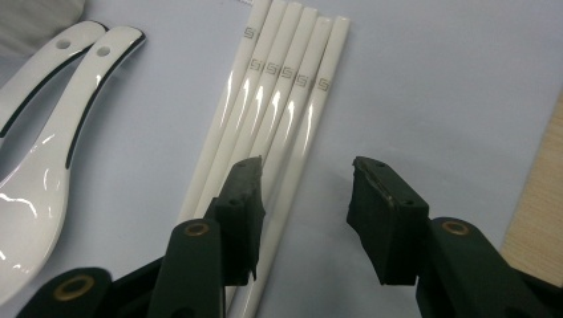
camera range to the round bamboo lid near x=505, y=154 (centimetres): no round bamboo lid visible
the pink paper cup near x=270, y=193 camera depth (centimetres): not in frame
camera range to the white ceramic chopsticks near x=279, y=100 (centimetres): 12.7
